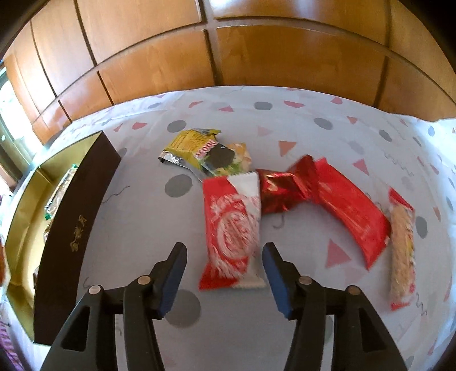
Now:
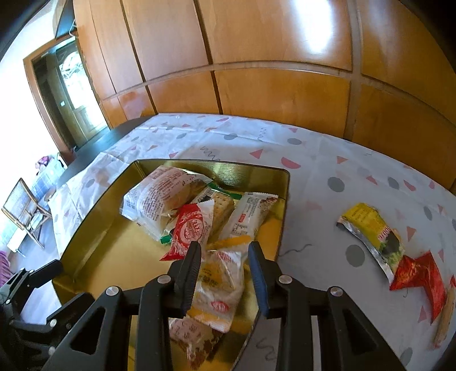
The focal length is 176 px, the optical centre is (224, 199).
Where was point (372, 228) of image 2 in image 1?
[187, 149]
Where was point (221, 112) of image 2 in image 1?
[112, 104]
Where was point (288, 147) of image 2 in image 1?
[145, 112]
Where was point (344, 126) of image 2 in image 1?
[212, 75]
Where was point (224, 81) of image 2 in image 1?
[107, 76]
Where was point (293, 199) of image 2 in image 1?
[128, 153]
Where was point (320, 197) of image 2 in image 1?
[152, 143]
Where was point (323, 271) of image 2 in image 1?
[135, 207]
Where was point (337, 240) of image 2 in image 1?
[157, 175]
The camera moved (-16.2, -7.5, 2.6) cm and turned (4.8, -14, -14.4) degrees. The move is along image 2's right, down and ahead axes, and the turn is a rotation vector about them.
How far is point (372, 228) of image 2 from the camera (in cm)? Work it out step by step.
In image 1: (187, 149)
Lens distortion: too large to triangulate
Depth by eye ≈ 15.5 cm
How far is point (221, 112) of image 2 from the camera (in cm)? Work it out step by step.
In image 1: (112, 104)
Lens distortion: too large to triangulate
Depth by eye ≈ 51.6 cm
